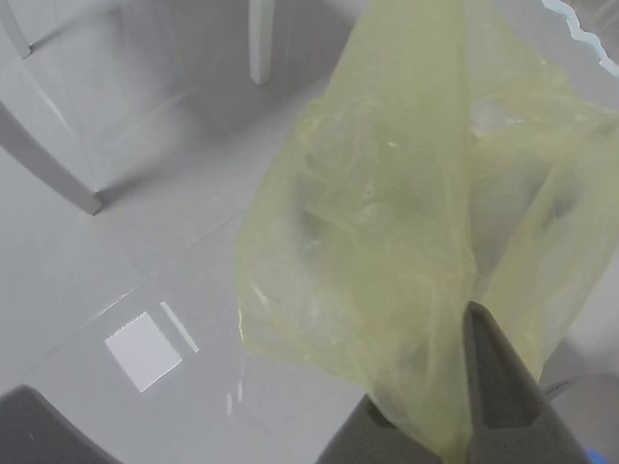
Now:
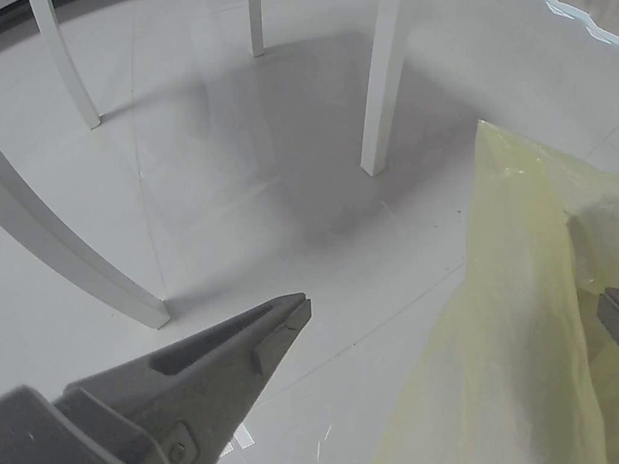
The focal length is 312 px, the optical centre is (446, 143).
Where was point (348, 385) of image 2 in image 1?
[235, 245]
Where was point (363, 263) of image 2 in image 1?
[249, 154]
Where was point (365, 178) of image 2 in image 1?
[255, 87]
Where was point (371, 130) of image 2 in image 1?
[257, 47]
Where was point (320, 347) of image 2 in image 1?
[215, 217]
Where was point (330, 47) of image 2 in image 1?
out of view
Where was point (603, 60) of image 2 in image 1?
out of view
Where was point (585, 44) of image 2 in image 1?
out of view
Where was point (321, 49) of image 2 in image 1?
out of view
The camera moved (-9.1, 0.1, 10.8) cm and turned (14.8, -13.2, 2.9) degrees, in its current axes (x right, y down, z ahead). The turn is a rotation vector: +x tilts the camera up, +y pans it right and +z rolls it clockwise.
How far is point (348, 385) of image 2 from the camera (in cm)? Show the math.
In image 1: (235, 245)
Lens distortion: too large to triangulate
Estimated depth ≈ 25.8 cm
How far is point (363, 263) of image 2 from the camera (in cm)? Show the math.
In image 1: (249, 154)
Lens distortion: too large to triangulate
Estimated depth ≈ 35.4 cm
